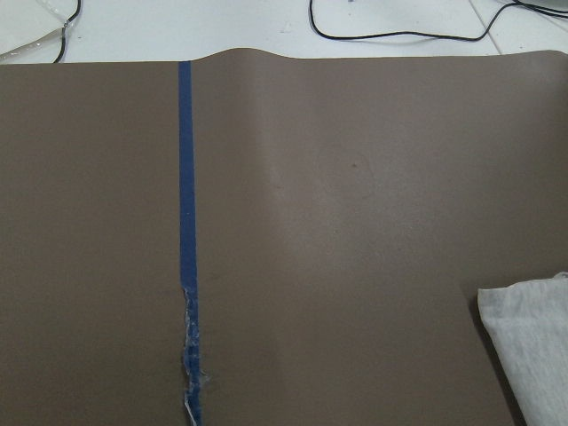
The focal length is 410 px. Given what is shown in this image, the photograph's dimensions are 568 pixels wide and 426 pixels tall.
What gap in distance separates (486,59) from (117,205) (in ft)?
1.13

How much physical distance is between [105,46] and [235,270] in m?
0.38

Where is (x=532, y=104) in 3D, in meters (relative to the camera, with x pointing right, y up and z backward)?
(0.214, 0.096, -0.355)

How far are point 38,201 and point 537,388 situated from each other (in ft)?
1.06

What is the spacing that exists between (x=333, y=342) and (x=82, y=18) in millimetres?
509

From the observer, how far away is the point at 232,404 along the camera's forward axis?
21.7 cm

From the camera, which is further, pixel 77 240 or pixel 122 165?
pixel 122 165

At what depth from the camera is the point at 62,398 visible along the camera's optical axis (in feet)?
0.70

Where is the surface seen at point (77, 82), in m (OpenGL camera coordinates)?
(-0.162, 0.104, -0.323)

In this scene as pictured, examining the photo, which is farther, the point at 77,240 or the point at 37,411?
the point at 77,240

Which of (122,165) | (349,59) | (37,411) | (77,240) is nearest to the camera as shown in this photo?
(37,411)

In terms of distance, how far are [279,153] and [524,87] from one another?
0.24m

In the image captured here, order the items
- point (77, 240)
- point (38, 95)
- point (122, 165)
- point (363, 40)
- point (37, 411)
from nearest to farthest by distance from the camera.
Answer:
point (37, 411) → point (77, 240) → point (122, 165) → point (38, 95) → point (363, 40)

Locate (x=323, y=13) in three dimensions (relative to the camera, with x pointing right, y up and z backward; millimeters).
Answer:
(53, 276, -565)

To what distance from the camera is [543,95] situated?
0.36 meters

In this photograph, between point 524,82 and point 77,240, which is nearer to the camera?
point 77,240

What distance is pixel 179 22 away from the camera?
52.8 centimetres

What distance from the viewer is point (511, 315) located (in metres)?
0.26

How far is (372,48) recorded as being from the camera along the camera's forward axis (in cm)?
53.9

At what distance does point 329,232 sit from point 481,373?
121 millimetres

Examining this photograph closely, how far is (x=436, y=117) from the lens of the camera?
0.34 meters

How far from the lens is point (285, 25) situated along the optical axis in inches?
21.45

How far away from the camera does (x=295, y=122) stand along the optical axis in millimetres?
320
